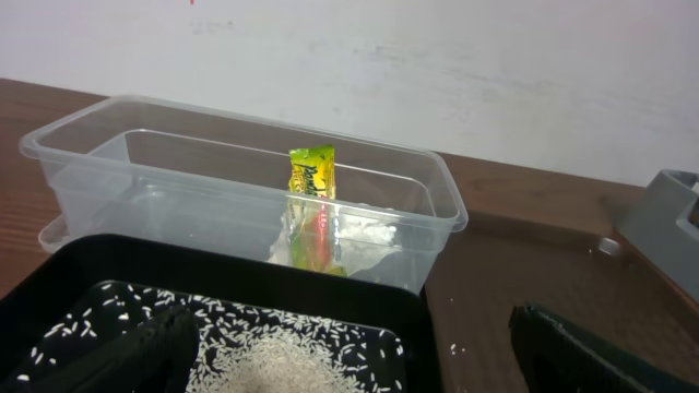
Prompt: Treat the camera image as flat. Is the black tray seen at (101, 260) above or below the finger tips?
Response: above

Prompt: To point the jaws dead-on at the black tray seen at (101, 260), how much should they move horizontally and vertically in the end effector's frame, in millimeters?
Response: left by 188 mm, down by 86 mm

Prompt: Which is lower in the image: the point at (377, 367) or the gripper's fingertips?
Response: the point at (377, 367)

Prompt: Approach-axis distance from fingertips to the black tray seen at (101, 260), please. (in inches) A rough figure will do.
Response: 6 in

